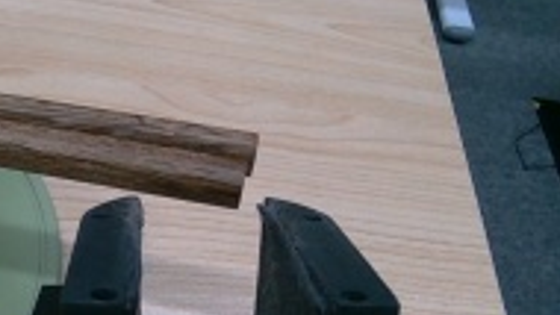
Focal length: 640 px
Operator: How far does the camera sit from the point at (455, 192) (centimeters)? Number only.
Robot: 22.8
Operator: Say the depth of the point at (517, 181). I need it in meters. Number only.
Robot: 1.264
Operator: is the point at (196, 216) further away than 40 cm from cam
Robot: nope
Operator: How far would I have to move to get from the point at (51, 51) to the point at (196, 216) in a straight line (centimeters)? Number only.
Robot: 9.9
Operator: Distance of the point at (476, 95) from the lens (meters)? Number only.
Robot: 1.438
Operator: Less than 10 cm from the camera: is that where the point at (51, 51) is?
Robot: nope
